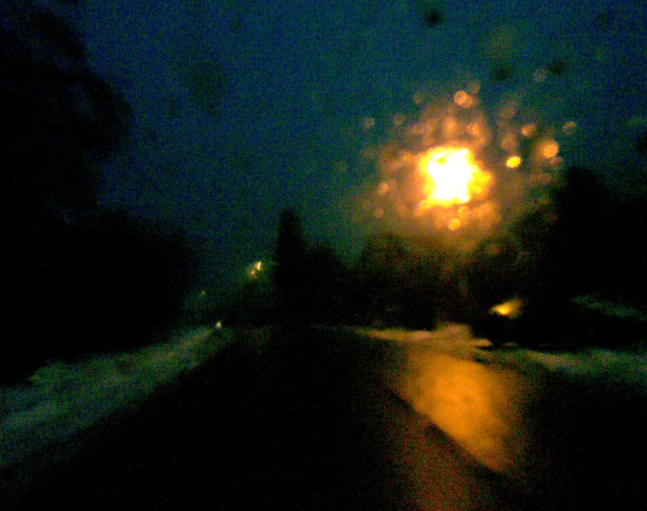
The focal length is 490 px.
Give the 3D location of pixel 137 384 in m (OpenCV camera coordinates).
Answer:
(-3.88, 2.68, 9.82)

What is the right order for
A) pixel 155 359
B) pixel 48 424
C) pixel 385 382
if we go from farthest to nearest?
1. pixel 155 359
2. pixel 385 382
3. pixel 48 424

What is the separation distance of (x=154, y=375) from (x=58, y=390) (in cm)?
315

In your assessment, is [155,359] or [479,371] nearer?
[479,371]

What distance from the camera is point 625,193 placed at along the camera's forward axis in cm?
117

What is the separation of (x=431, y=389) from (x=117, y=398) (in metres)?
5.70

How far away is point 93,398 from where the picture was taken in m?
8.21

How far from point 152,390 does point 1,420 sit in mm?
2786

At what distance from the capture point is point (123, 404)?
308 inches

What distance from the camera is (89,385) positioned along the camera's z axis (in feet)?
29.6

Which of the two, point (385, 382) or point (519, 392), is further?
point (385, 382)

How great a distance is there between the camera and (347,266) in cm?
6353

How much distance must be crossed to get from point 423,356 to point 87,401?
9.54 metres

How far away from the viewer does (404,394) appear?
8560mm

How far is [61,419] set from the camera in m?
6.76

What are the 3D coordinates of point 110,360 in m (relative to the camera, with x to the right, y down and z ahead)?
(-6.14, 2.99, 13.57)

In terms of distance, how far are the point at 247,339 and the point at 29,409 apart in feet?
63.0

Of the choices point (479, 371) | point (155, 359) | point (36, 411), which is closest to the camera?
point (36, 411)

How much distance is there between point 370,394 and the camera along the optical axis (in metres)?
8.78

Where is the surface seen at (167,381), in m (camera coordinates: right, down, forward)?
(-3.31, 2.67, 10.07)

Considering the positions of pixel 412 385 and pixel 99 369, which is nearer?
pixel 412 385

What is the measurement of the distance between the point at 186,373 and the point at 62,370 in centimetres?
265

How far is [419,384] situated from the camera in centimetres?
953
